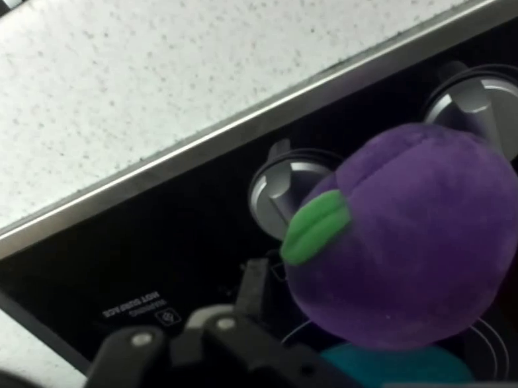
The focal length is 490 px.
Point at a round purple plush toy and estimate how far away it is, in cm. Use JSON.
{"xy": [404, 232], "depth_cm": 14.0}
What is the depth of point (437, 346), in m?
0.254
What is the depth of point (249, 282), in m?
0.138
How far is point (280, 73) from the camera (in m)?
0.174
